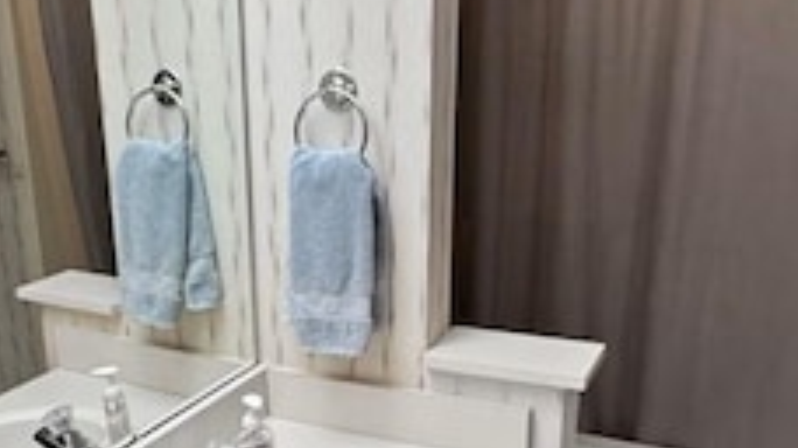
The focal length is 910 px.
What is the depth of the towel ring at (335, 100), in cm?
147.5
